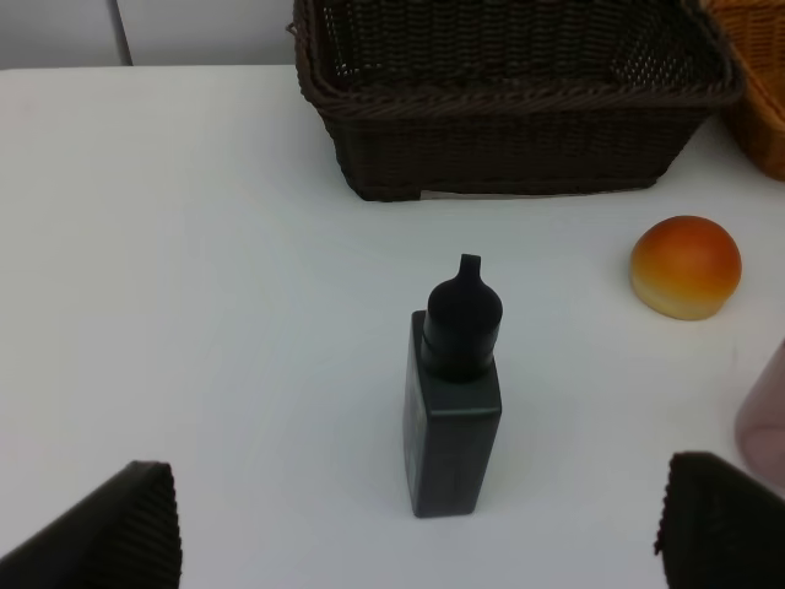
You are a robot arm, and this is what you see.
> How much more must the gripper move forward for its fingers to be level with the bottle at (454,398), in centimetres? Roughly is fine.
15
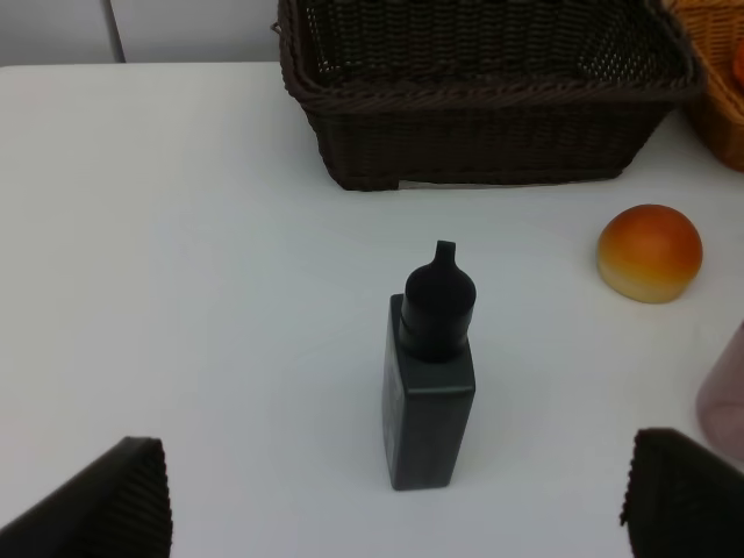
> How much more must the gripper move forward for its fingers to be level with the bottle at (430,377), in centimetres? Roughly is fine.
15
